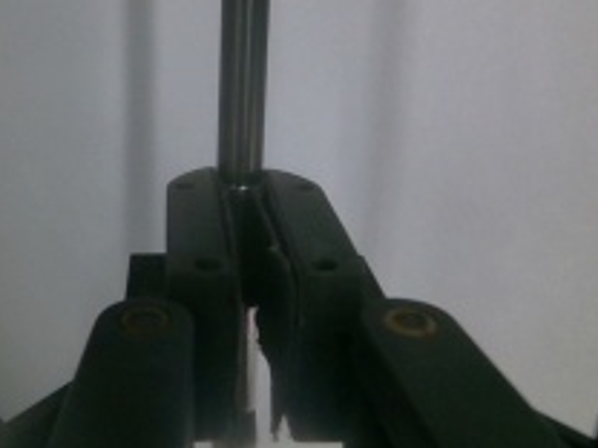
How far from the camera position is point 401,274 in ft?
0.596

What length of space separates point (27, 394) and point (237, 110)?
120mm

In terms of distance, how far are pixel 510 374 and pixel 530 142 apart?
0.214ft

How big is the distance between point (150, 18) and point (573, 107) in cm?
11.8

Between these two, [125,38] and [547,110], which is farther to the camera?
[547,110]

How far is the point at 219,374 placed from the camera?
74mm

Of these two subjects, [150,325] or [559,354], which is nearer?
[150,325]

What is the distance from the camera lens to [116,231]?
16.5 centimetres

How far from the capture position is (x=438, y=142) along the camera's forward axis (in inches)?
7.07

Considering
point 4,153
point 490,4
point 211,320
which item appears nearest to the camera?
point 211,320

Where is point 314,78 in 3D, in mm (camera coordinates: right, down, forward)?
(4, -40, 171)

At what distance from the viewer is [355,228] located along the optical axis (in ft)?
0.584

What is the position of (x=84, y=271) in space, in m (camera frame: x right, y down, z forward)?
(-0.059, 0.013, 0.165)

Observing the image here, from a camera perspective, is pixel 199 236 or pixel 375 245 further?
pixel 375 245

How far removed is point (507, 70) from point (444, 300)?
0.215 feet

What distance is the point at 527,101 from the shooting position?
183 mm

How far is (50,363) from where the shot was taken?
16.6 centimetres

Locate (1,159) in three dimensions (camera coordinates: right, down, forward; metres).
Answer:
(-0.080, -0.017, 0.157)

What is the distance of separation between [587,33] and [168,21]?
0.376 ft

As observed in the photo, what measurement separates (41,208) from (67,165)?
1.4cm

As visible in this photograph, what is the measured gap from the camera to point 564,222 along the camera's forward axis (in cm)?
18.9

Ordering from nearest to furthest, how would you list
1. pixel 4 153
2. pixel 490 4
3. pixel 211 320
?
pixel 211 320 < pixel 4 153 < pixel 490 4

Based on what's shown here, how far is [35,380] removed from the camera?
16.5 centimetres
